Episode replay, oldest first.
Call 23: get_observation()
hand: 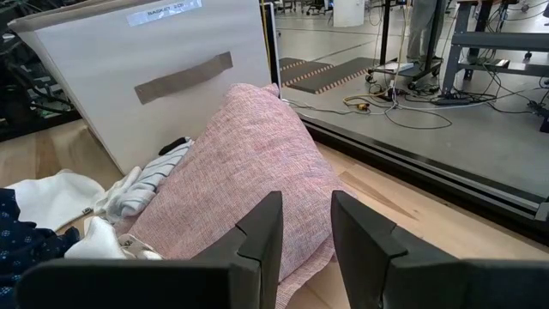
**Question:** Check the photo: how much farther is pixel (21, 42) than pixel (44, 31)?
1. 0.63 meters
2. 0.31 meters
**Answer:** 2.

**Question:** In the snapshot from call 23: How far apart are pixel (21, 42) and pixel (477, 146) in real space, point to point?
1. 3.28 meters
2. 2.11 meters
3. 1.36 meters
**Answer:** 2.

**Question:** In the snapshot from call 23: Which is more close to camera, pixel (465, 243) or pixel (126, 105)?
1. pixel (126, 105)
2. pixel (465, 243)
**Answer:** 2.

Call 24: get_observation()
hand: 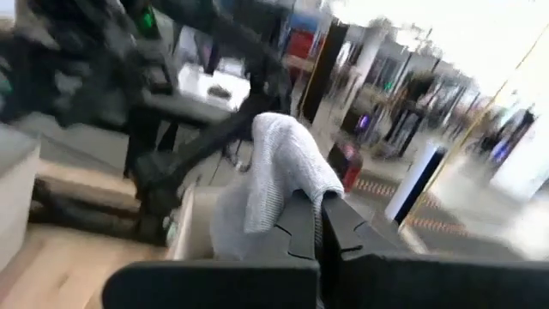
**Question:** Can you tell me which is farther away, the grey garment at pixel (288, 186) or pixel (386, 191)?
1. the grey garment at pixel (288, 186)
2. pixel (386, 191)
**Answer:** 2.

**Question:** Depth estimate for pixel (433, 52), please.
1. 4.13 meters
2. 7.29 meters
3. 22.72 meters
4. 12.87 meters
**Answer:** 1.

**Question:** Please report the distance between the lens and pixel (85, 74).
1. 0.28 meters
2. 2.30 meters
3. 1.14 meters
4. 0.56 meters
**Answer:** 1.

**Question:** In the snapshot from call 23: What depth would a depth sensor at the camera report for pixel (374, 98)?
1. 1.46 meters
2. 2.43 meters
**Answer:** 2.

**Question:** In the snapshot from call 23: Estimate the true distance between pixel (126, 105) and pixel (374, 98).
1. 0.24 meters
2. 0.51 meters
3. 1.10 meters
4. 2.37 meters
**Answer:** 4.

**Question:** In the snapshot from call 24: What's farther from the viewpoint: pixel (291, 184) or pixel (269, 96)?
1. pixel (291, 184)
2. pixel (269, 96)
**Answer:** 2.

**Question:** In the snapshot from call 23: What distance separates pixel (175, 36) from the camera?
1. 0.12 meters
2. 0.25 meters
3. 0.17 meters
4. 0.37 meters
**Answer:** 4.

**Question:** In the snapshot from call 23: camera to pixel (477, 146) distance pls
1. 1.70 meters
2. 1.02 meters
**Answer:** 1.

